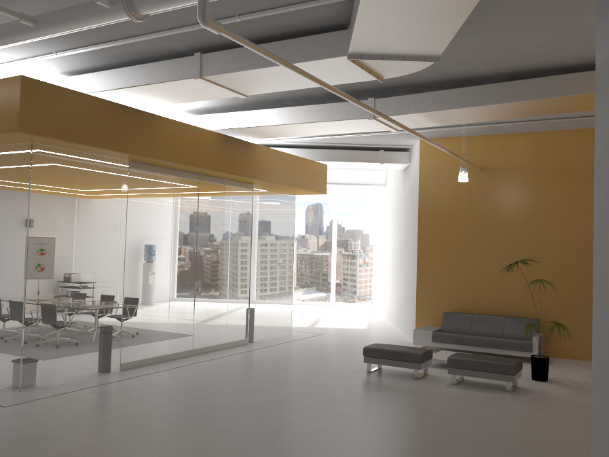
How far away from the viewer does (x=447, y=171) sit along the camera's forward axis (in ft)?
42.8

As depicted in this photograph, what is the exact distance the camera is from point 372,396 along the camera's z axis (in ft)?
26.9

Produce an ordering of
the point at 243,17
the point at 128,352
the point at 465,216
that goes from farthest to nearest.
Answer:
the point at 465,216 → the point at 128,352 → the point at 243,17

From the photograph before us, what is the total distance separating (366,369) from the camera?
9.87 meters

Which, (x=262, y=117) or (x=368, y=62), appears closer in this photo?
(x=368, y=62)

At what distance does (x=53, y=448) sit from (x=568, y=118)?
968 centimetres

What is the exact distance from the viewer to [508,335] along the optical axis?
11.8 meters

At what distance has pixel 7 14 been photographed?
5520mm

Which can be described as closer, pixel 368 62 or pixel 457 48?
pixel 368 62

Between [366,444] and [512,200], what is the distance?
7673 millimetres

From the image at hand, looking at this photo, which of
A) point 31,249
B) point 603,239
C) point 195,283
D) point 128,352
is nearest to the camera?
point 603,239

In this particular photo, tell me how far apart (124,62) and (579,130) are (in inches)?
338

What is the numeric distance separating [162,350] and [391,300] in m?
8.28

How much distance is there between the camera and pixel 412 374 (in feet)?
32.1

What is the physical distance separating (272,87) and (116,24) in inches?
82.5

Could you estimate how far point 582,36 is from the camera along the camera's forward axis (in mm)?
6835

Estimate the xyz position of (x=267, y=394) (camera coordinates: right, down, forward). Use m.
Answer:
(-0.50, 2.25, 8.14)

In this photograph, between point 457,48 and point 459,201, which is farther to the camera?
point 459,201

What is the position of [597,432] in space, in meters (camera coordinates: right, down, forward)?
(2.47, 1.72, 5.07)

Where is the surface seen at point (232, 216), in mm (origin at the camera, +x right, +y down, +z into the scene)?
(-1415, -241, 11851)

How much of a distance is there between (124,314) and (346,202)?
42.4ft

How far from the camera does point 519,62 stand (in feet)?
25.7

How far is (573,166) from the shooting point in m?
11.8
